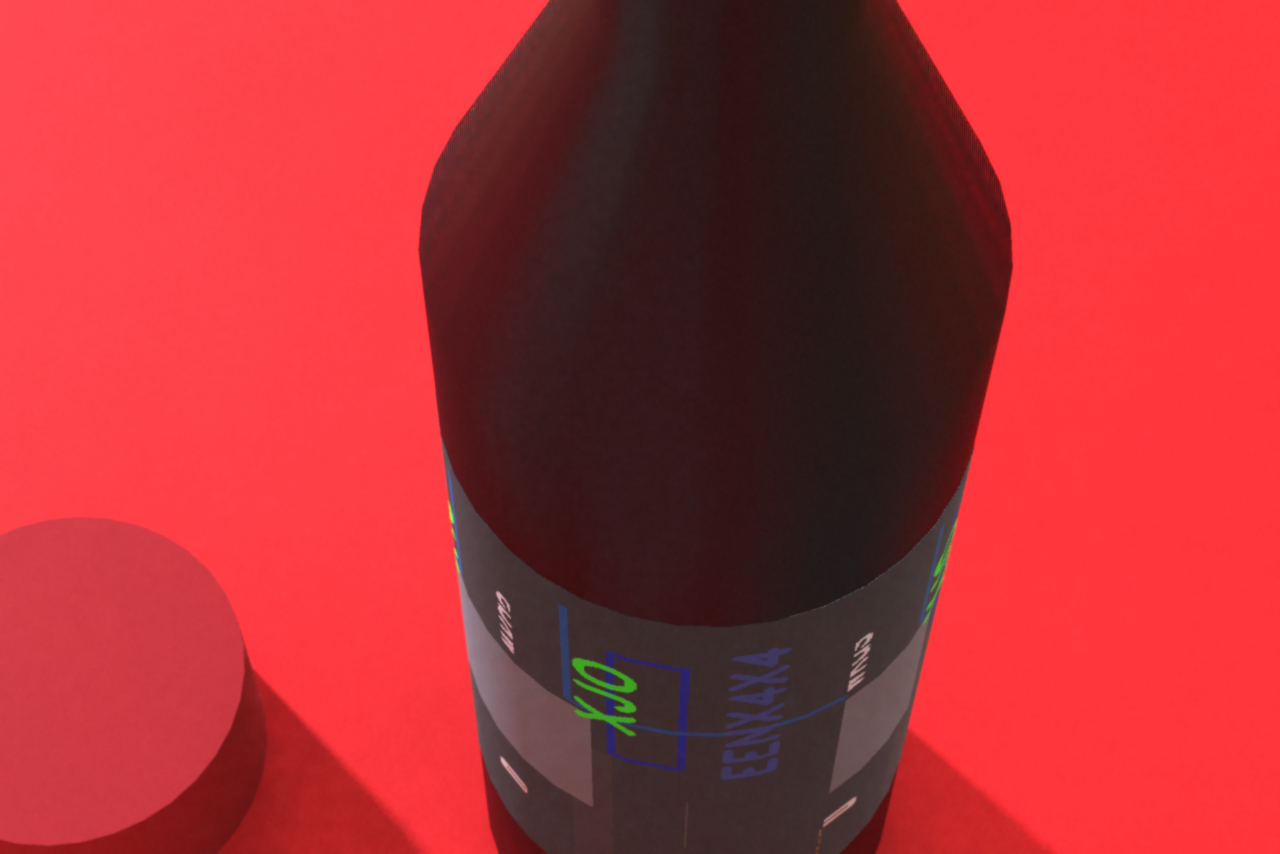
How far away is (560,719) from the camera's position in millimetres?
391

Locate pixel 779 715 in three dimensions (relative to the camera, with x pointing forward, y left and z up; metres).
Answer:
(0.377, -0.020, -0.042)

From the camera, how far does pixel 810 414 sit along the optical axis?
311 mm

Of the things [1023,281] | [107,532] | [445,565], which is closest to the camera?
[107,532]

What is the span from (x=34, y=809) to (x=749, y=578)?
6.98 inches

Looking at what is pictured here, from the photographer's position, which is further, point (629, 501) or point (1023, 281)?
point (1023, 281)

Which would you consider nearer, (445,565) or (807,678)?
(807,678)

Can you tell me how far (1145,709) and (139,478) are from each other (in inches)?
8.05

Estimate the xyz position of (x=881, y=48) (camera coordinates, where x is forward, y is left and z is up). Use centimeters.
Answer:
(29.2, -2.7, 4.2)

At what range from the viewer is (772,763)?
0.39 m

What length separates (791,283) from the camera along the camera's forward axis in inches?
11.78

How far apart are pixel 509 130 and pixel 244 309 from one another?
0.25 m

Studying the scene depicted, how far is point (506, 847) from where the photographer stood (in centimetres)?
47.4

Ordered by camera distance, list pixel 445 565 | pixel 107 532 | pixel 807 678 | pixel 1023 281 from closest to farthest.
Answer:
pixel 807 678 → pixel 107 532 → pixel 445 565 → pixel 1023 281

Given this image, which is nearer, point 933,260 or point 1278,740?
point 933,260

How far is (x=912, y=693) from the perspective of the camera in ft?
1.39

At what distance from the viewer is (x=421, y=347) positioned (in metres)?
0.55

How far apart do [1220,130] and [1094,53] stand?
1.31 inches

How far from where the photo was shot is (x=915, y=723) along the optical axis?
504mm

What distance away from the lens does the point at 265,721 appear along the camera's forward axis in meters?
0.50

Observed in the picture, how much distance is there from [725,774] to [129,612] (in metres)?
0.14

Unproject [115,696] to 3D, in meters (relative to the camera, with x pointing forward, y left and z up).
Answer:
(0.469, 0.094, -0.048)

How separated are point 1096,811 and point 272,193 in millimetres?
217
